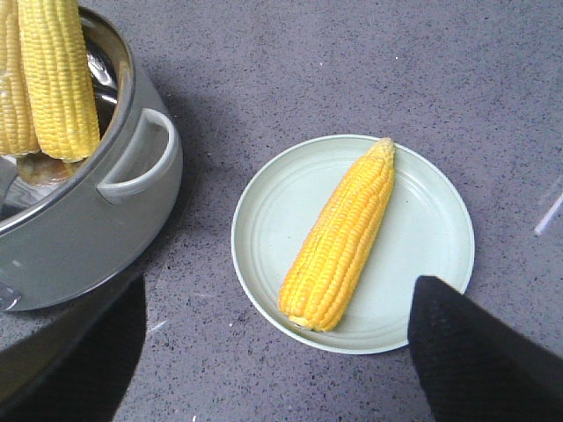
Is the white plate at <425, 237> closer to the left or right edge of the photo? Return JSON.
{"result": "right"}
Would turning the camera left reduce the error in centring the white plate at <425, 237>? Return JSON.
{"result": "no"}
